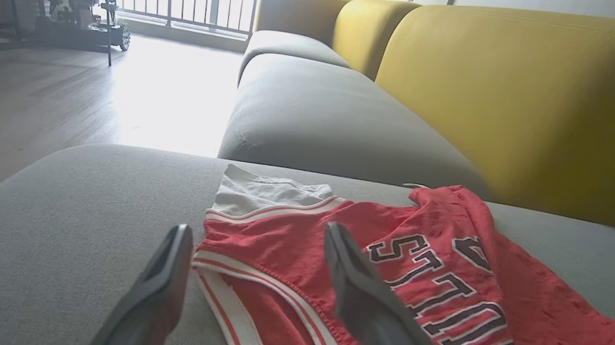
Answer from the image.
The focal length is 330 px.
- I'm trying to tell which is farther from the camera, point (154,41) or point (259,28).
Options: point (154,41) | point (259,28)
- point (154,41)
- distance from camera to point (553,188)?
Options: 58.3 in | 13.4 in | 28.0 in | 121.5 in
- 28.0 in
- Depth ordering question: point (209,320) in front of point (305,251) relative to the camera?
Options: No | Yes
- Yes
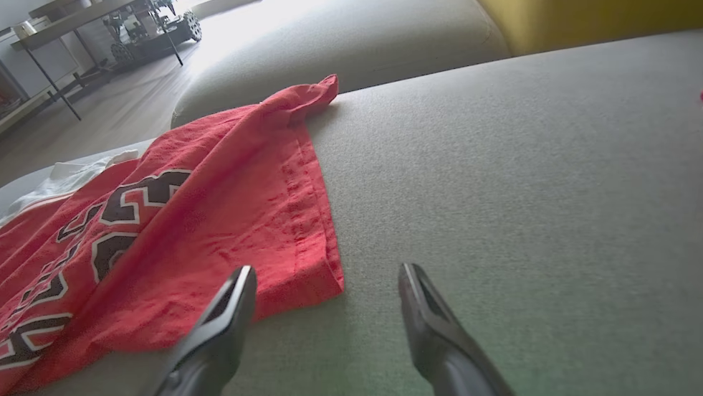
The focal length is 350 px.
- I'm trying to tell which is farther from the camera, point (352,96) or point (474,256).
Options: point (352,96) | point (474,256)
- point (352,96)
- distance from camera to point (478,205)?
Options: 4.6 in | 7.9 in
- 7.9 in
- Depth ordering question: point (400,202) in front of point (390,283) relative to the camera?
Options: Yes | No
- No
